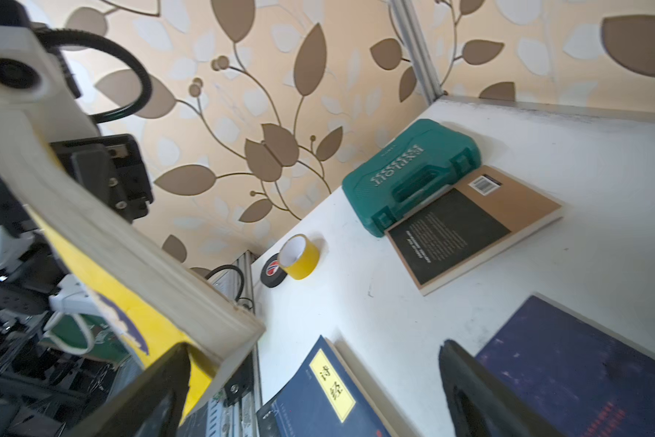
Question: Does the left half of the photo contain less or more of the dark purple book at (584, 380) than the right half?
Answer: Less

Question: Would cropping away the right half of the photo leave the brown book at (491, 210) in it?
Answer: No

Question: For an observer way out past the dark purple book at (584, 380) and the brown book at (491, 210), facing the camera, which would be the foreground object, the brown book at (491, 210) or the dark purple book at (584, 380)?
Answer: The brown book

